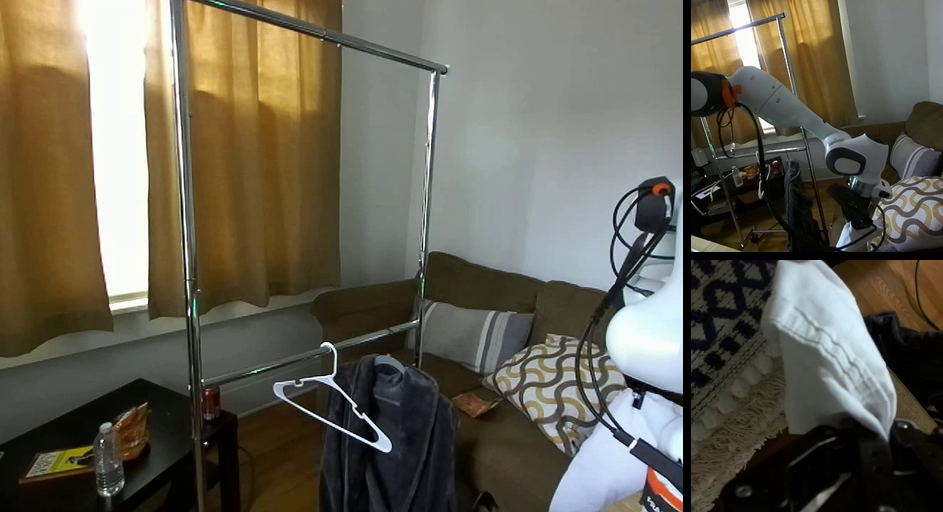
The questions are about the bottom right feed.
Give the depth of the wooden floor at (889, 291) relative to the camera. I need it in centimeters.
about 95.2 cm
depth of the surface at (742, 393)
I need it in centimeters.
about 26.5 cm
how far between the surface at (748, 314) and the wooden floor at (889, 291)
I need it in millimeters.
about 817 mm
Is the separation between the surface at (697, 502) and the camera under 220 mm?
no
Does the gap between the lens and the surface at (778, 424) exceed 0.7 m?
no
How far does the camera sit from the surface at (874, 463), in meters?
about 0.092 m
